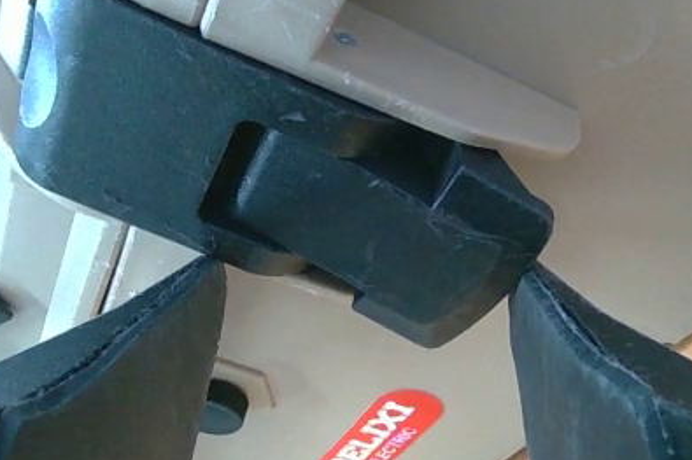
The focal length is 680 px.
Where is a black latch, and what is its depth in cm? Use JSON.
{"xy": [153, 126], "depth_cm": 11.7}
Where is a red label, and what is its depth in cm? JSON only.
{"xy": [402, 415], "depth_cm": 23.4}
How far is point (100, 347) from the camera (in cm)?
9.3
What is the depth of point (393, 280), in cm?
13.1
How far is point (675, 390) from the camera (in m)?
0.08
